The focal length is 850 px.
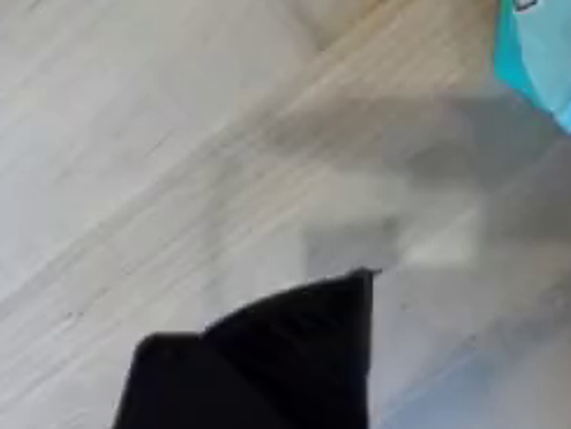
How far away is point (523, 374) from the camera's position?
35.7cm

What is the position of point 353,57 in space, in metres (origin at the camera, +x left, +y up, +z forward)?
(-0.030, 0.067, 0.367)

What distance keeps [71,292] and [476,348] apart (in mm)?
182

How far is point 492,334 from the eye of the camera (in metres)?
0.359

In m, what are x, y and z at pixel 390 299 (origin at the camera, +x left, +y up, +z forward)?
(-0.046, -0.037, 0.366)

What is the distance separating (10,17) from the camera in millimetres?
394

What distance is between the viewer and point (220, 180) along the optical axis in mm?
378

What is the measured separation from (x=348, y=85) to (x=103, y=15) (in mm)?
112

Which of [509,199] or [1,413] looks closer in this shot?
[509,199]

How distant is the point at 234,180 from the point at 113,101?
6.4 cm

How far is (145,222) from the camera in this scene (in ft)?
1.261

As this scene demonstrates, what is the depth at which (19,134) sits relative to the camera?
1.292 ft

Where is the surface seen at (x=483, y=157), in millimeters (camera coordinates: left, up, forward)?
(-85, 24, 358)

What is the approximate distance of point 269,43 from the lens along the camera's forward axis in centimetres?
37.3

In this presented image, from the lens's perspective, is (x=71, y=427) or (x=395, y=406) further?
(x=71, y=427)

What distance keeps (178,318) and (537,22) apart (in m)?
0.197

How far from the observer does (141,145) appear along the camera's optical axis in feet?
1.259

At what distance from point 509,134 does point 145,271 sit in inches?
6.70

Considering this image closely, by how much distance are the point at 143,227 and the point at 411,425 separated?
14.7 centimetres

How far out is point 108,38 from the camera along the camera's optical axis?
38.6 centimetres

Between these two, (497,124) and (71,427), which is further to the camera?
(71,427)
